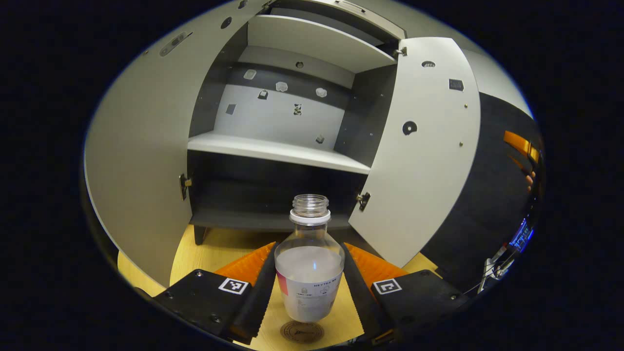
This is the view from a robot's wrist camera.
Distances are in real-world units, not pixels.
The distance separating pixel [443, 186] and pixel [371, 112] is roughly 344 millimeters.
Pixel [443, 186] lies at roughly 209 millimeters from the camera.
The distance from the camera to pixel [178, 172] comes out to 198 millimeters.
